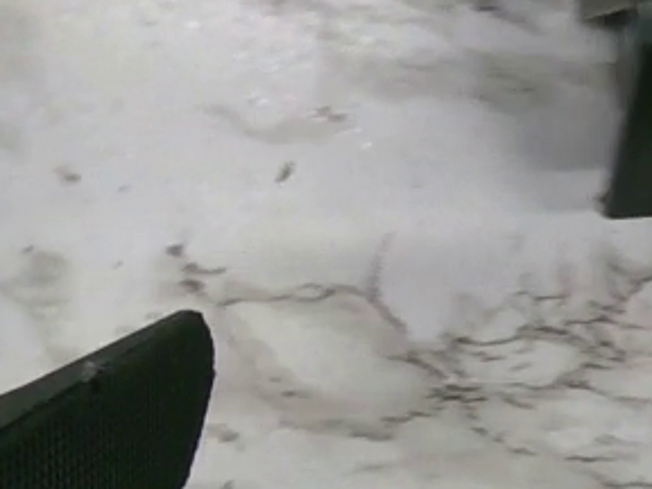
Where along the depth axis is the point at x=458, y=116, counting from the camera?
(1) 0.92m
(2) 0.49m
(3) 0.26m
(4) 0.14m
(3)
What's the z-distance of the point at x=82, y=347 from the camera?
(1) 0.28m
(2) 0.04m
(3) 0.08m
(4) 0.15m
(1)
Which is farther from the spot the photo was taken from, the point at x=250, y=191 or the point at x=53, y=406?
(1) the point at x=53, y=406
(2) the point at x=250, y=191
(2)
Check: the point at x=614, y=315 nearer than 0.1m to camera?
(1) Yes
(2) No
(2)
